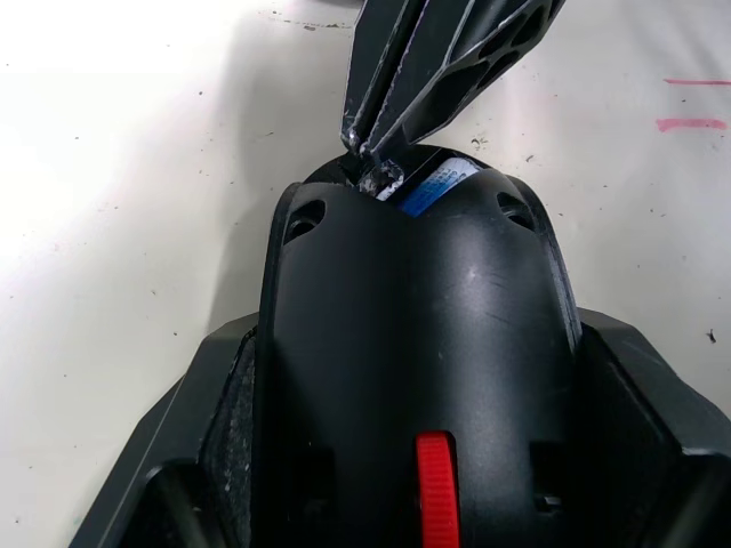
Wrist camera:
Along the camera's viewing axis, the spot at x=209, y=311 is 10.7 cm out.
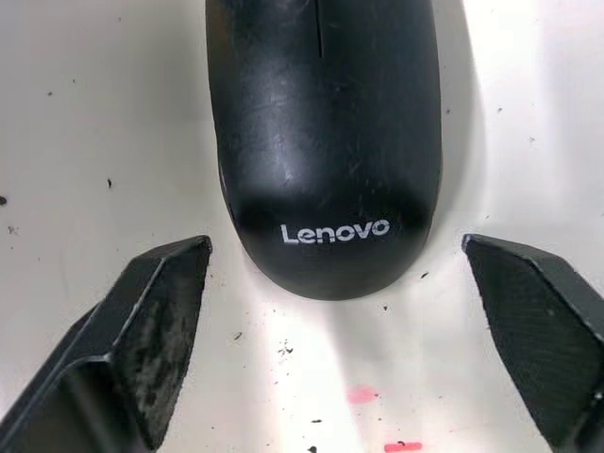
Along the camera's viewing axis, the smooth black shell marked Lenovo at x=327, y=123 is 8.4 cm out.
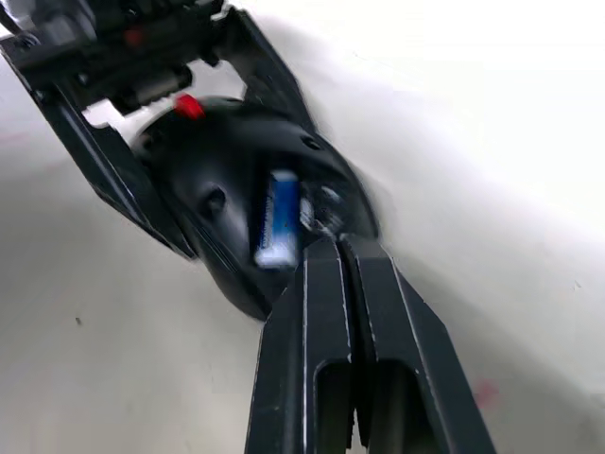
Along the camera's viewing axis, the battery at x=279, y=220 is 10.8 cm out.
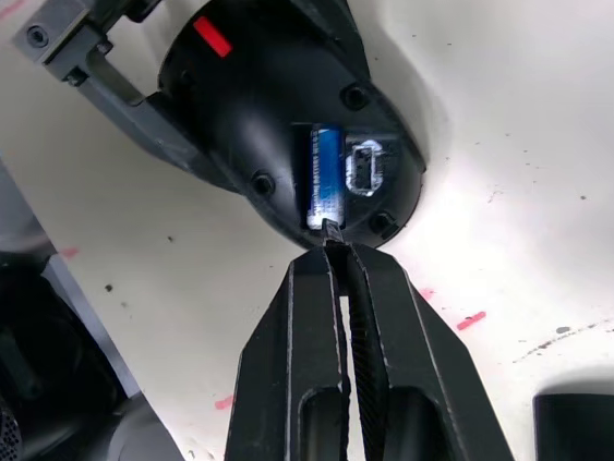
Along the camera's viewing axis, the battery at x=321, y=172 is 13.6 cm out.
